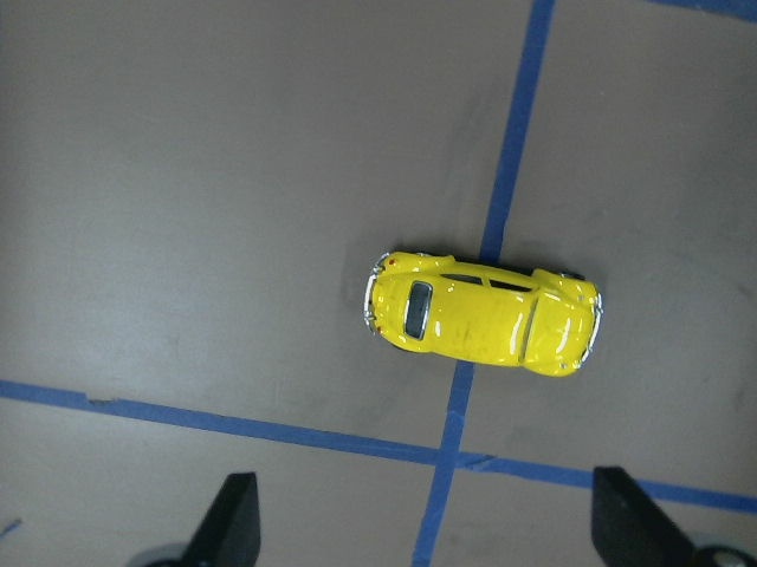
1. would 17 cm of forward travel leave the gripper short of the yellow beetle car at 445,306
no
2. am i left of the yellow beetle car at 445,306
yes
